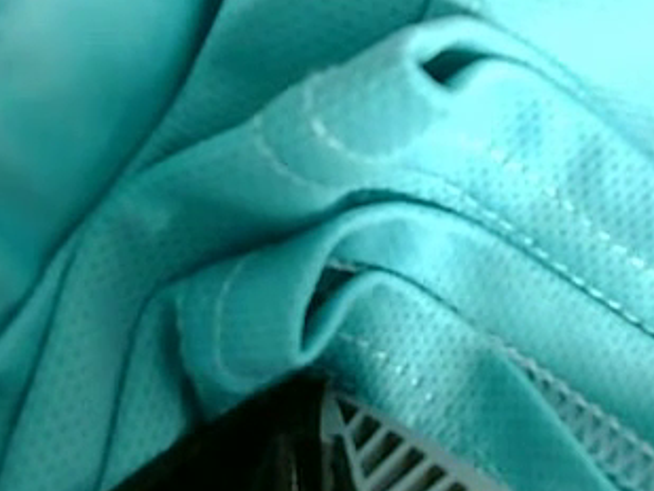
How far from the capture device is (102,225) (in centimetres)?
11.6

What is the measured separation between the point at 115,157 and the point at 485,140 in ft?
0.148

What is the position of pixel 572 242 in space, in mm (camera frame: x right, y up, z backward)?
(32, 0, -123)

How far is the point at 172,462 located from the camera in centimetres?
10.8

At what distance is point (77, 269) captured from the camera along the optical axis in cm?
11.6

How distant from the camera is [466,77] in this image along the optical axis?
0.110 metres

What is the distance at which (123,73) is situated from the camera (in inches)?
4.45

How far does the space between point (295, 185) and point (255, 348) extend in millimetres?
20

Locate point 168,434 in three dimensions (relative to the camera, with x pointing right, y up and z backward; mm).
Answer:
(-20, -24, -123)

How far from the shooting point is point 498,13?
0.368ft

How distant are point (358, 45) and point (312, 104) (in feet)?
0.039

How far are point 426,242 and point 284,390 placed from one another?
0.085 feet

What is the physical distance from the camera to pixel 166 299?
12.0cm

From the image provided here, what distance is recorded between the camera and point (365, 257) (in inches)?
4.77

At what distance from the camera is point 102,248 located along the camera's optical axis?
11.6cm

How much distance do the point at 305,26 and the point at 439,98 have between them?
19mm

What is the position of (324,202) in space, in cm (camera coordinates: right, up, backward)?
(0.0, 0.5, -11.5)

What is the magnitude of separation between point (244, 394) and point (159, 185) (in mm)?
29
